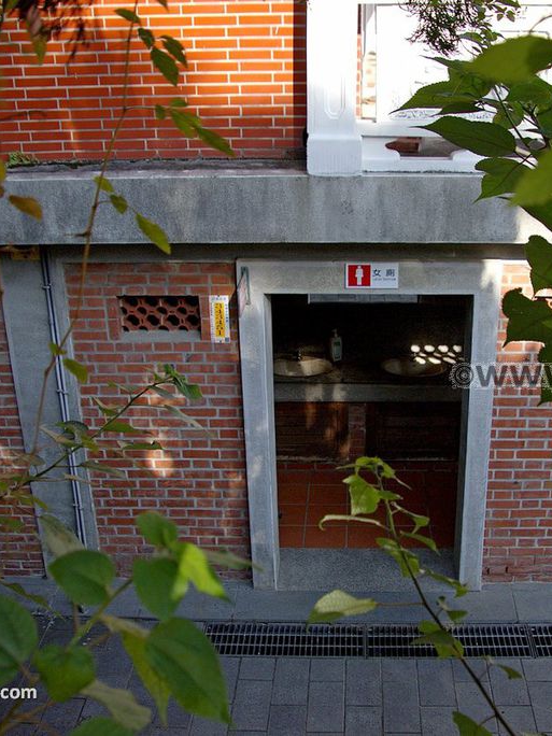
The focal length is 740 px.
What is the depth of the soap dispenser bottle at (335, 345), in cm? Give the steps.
Edges: (335, 329), (337, 362)
Physical size: about 33.9 cm
Size in the image = sqrt((337 - 335)^2 + (362 - 329)^2) = 33 px
Distance from the camera = focal length * physical size / size in the image = 740 * 33.9 / 33 = 760.2 cm
